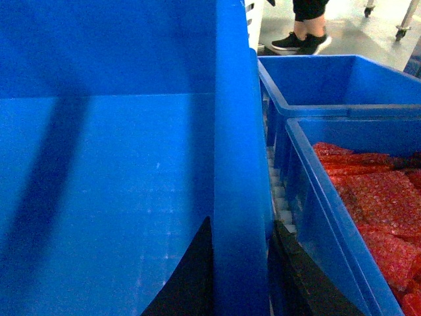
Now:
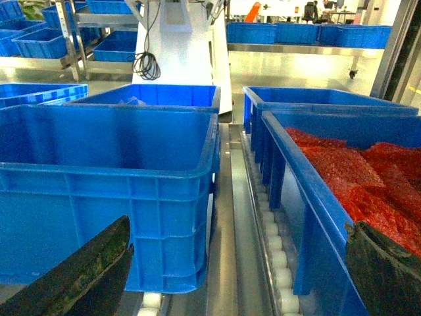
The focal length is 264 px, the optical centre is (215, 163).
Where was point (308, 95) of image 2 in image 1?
[330, 64]
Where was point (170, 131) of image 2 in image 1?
hidden
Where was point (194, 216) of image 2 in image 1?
out of view
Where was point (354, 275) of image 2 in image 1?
on the gripper
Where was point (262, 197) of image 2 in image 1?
[285, 218]
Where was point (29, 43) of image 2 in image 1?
out of view
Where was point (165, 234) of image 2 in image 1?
out of view
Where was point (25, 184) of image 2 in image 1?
out of view
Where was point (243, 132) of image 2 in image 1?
hidden
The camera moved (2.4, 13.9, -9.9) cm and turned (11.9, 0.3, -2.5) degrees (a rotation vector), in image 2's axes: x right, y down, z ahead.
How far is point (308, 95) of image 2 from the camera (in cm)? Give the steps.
Match in image 1: (330, 64)
Lens distortion: small
With the camera's turn undone = (330, 64) rotated by (-11.9, -0.3, 2.5) degrees = (325, 128)
Shift in y = 128 - 95 = 33 px
Pixels from centre = 128 - 163 = -35 px
Depth = (focal length × move down - pixels from centre × move ahead) / shift = (264 × 13.9 - (-35) × (-9.9)) / 33 = (3669.6 - 346.5) / 33 = 3323.1 / 33 = 100.7 cm
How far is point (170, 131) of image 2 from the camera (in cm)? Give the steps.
Match in image 1: hidden, so can't triangulate
Estimated depth ≈ 57.3 cm
